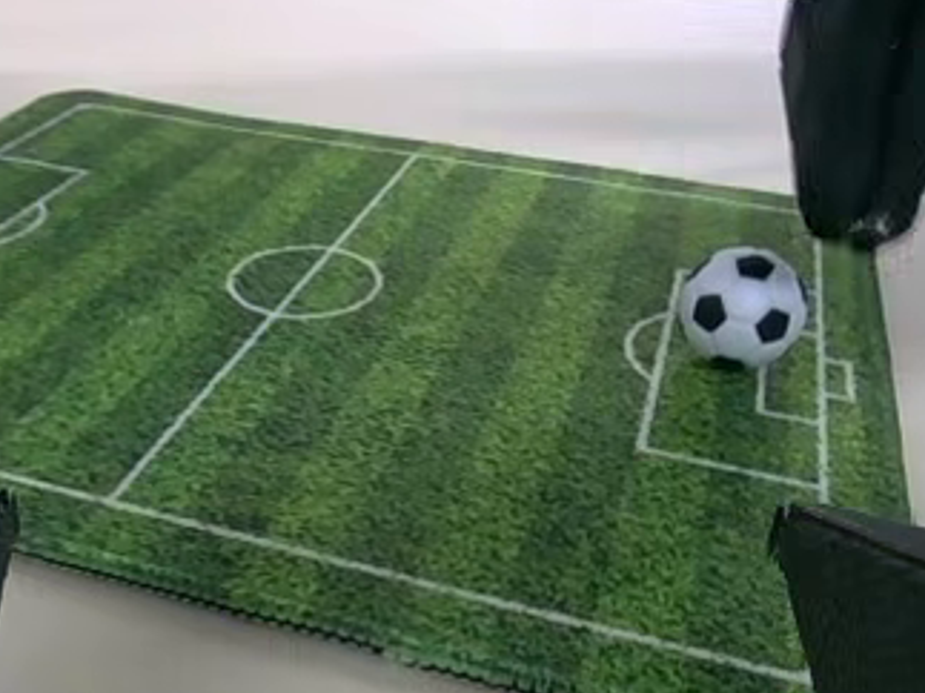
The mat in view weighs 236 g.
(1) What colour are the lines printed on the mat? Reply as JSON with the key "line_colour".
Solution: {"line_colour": "white"}
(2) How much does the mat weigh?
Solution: The mat weighs 236 g.
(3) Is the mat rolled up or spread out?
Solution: Spread out flat
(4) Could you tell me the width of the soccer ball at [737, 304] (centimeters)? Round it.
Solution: 2 cm.
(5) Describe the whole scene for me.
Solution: A mat printed like a football pitch, with striped green grass and field markings, lies on a pale surface. A small black and white ball rests in the penalty area at the right-hand end. Dark parts, probably the gripper's, show at the edges of the view.
